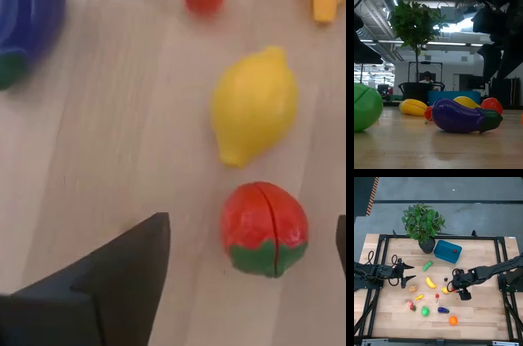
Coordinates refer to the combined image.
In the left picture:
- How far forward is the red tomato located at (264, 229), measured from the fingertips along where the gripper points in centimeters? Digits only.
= 3.5
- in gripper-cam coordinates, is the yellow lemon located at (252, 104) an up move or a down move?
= up
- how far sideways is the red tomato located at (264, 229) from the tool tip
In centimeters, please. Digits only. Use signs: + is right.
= 0.9
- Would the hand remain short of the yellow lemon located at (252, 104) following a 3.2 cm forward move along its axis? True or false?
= True
